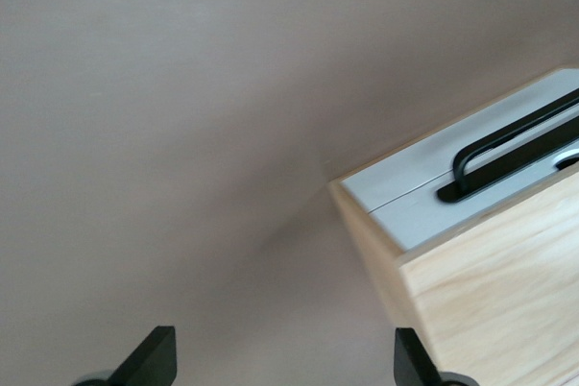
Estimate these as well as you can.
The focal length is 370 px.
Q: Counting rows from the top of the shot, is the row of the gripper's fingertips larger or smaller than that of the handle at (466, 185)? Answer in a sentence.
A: The row number is larger for the gripper's fingertips.
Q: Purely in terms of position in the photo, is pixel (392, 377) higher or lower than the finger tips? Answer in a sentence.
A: In the photo, pixel (392, 377) appears lower than the finger tips.
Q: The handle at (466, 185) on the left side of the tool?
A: no
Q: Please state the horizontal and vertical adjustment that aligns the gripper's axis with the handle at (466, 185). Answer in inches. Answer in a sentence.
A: The gripper should go 5.7 inches to the right and 2.2 inches up.
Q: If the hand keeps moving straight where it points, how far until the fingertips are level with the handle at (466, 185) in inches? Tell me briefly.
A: Something like 6.4 inches.
